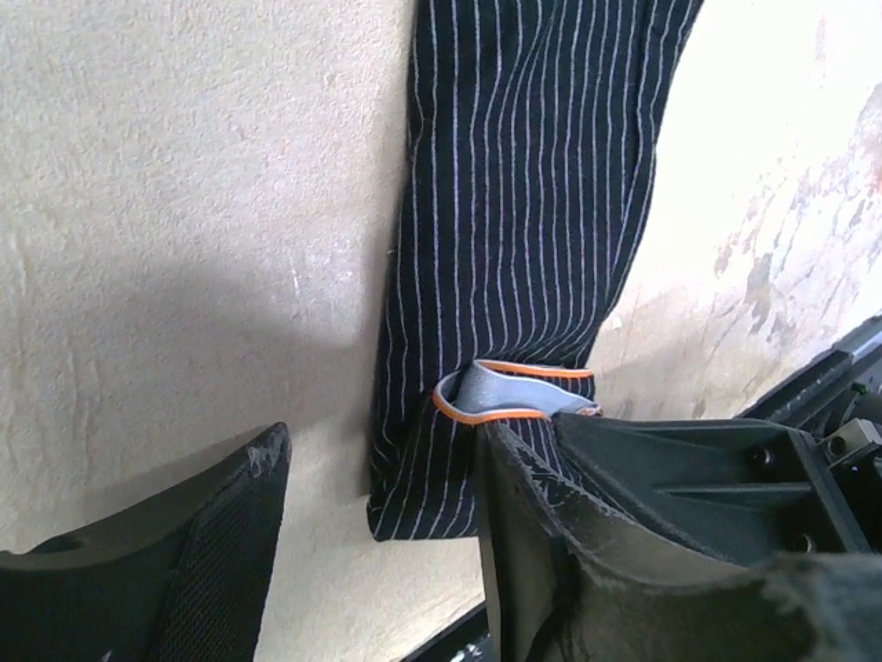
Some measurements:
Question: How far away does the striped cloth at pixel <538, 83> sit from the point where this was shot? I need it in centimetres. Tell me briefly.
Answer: About 16.5 cm.

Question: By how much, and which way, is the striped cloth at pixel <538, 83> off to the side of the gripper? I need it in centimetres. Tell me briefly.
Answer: Maybe 4.0 cm to the right.

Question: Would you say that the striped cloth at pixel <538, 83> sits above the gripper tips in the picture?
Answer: Yes.

